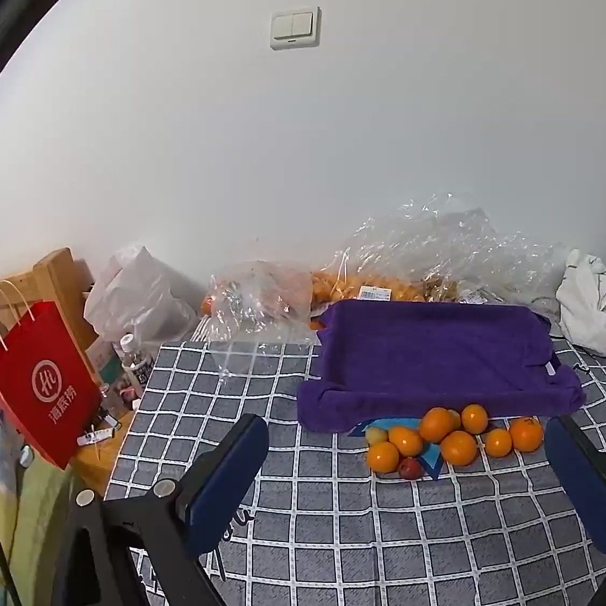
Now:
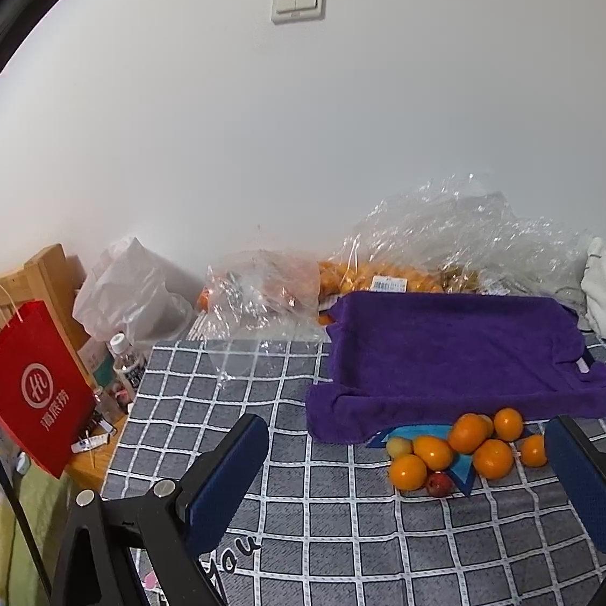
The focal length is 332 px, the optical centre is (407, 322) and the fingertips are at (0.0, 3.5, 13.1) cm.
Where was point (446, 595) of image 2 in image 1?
[412, 564]
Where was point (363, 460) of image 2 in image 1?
[345, 446]
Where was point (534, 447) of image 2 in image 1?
[496, 439]
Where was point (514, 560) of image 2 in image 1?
[475, 537]
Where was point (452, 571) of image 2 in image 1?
[418, 543]
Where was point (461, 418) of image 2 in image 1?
[430, 411]
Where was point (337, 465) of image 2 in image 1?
[322, 450]
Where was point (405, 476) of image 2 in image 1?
[380, 460]
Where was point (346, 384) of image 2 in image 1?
[333, 381]
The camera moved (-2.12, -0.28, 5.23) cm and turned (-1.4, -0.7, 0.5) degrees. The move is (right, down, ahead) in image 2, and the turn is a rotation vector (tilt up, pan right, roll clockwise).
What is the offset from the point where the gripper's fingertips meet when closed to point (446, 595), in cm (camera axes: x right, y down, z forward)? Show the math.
Same point in image 1: (412, 564)
Lens distortion: too large to triangulate
Estimated depth: about 19.5 cm
Right of the camera: about 3.1 cm
Down from the camera: about 21.7 cm
From the fingertips = (right, down, depth) - fingertips = (3.1, 21.7, 19.5) - (0.0, 3.5, 13.1) = (3.1, 18.2, 6.4) cm
Would closing now pinch that exact spot? no
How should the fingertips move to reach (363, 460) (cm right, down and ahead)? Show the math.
Same point in image 1: (345, 446)
Lens distortion: small
Corrected for the turn = (345, 446) rotated by (1.4, 0.7, -0.5) degrees = (351, 437)
Parallax in y = 437 - 460 = -23 px
Pixels from centre = 437 - 322 = 115 px
Depth = (focal length * move down - pixels from centre * move ahead) / parallax = (332 * (-0.28) - 115 * 5.23) / (-23) = (-92.96 - 601.45) / (-23) = -694.41 / (-23) = 30.2 cm
Right of the camera: about -4.3 cm
Down from the camera: about 13.5 cm
From the fingertips = (right, down, depth) - fingertips = (-4.3, 13.5, 30.2) - (0.0, 3.5, 13.1) = (-4.3, 10.0, 17.1) cm
Would closing now pinch that exact spot? no
